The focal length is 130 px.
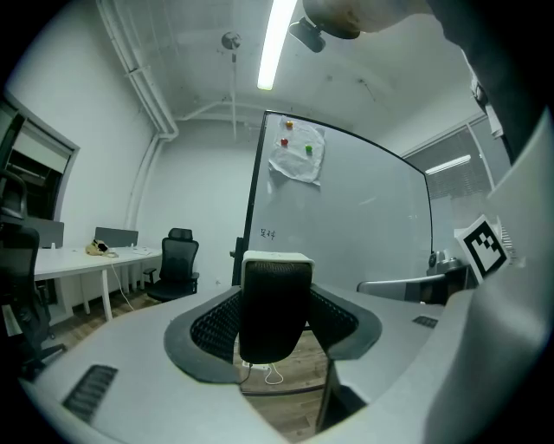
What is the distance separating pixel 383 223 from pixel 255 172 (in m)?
0.60

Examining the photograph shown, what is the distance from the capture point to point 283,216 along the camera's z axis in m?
0.44

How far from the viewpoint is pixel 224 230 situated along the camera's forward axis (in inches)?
78.70

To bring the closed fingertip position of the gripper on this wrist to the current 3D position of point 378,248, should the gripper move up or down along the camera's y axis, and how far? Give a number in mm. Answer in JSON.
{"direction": "down", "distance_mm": 62}

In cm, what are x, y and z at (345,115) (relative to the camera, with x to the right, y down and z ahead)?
(139.2, -213.5, 201.1)

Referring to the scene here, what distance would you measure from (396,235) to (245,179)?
216.5cm

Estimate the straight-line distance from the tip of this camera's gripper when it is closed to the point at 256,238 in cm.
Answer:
31.9

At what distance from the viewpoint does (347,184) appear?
49.2 centimetres

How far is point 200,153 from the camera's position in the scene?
6.689 feet

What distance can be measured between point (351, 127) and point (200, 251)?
12.504 ft

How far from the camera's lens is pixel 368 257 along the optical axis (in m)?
0.47

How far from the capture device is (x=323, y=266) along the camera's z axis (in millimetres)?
439

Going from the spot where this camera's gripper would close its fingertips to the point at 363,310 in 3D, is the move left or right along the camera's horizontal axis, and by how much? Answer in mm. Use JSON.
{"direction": "right", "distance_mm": 32}

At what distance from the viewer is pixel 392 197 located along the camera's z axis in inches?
20.81

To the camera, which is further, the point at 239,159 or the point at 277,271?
the point at 239,159

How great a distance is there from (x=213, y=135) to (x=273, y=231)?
270.3 centimetres

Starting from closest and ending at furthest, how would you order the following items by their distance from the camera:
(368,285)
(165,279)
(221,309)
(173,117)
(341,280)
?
(221,309) < (368,285) < (341,280) < (165,279) < (173,117)

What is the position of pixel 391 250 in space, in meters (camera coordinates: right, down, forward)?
(0.545, 0.133, 0.494)

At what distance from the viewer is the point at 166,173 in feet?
6.03

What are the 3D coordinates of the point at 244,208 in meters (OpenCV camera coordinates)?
(-0.524, -0.224, 2.110)

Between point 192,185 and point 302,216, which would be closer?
point 302,216

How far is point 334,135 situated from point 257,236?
568mm

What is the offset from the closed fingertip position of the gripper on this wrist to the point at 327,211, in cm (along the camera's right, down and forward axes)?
(18.2, -9.4, 35.5)

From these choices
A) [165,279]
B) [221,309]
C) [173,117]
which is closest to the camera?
[221,309]

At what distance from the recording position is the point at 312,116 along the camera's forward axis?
218.9cm

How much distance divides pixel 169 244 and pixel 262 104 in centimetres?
284.2
